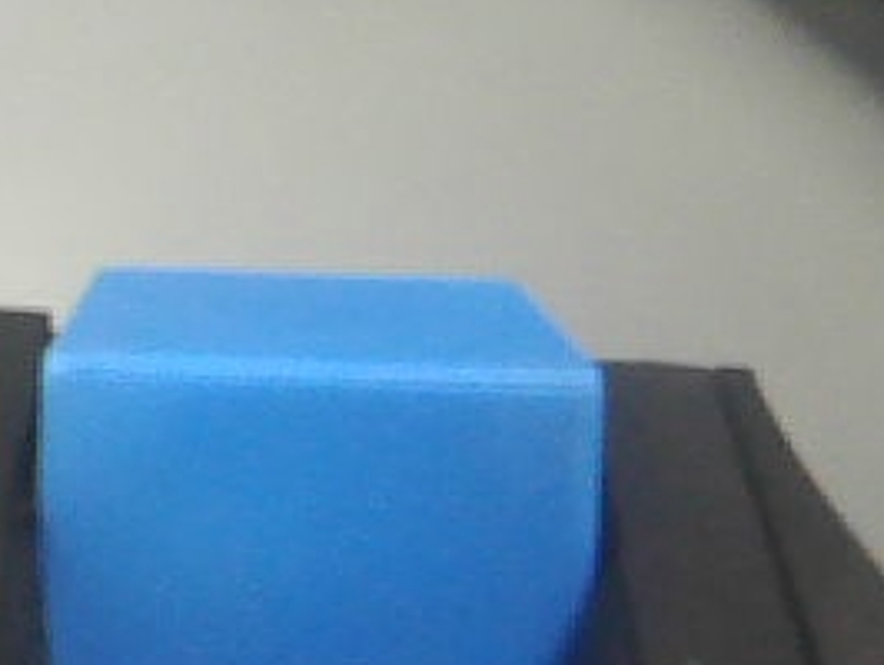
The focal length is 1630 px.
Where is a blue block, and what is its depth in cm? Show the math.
Position in the image: (317, 656)
Edges: (47, 589), (588, 600)
Size in pixels = sqrt((588 - 47)^2 + (600 - 589)^2) = 541 px
Physical size: about 3.6 cm
Depth = focal length * physical size / size in pixels = 1630 * 3.6 / 541 = 10.8 cm
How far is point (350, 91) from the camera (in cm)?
145.6
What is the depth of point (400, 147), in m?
1.415
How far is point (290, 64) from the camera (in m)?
1.472
